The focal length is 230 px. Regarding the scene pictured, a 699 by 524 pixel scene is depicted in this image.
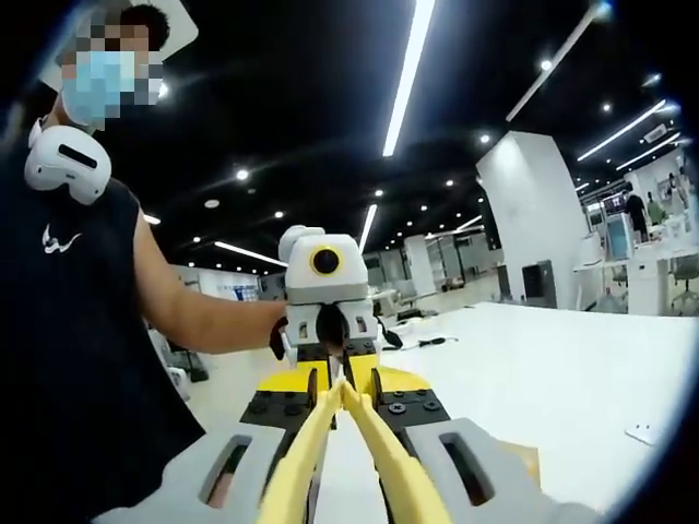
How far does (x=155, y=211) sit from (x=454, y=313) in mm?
4276

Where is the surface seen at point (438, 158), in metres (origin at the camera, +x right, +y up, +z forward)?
(1.398, 1.636, 2.998)

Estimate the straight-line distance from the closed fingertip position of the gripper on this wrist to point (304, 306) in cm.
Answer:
11.1

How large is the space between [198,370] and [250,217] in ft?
9.74

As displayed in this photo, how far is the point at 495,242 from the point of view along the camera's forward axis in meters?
3.08

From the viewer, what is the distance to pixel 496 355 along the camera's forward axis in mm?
701

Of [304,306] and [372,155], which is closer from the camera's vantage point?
[304,306]

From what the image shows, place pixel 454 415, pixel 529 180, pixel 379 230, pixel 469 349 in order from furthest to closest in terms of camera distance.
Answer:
1. pixel 379 230
2. pixel 529 180
3. pixel 469 349
4. pixel 454 415

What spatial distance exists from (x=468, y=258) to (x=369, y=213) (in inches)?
117.82

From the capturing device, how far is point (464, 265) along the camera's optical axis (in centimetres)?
549.5

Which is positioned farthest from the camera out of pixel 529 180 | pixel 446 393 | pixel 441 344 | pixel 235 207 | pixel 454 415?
pixel 235 207

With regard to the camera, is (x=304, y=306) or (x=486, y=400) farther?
(x=486, y=400)

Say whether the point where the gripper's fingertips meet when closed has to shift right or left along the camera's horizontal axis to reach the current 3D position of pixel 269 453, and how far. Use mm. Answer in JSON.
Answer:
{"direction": "left", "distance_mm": 32}

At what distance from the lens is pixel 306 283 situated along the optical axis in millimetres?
218

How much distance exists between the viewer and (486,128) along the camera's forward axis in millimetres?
2227

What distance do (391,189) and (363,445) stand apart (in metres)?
3.87

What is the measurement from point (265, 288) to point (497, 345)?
5.86 meters

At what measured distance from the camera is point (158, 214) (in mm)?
2838

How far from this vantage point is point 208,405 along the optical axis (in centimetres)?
227.2

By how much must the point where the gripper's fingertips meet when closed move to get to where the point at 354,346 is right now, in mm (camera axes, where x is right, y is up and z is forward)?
(-5, -2, 34)

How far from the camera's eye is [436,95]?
1.81m

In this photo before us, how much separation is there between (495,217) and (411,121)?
6.124ft

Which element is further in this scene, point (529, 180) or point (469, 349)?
point (529, 180)

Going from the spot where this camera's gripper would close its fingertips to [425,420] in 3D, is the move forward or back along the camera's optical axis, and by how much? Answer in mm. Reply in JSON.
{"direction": "back", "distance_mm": 67}

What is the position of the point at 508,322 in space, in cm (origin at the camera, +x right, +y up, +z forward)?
(87.1, -29.4, 98.7)

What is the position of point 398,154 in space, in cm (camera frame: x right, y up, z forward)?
(72.5, 155.9, 285.6)

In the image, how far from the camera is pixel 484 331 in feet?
3.32
